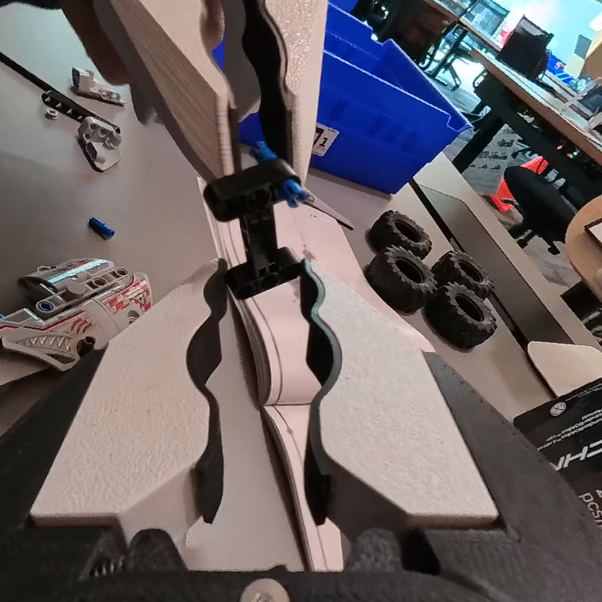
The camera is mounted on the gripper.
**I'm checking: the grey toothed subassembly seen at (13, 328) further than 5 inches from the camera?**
yep

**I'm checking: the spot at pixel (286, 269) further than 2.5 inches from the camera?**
yep

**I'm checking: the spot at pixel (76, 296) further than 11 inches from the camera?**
nope

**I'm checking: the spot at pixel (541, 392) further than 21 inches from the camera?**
nope

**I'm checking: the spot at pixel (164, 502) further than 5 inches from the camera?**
nope

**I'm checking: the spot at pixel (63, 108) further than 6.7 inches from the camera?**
yep

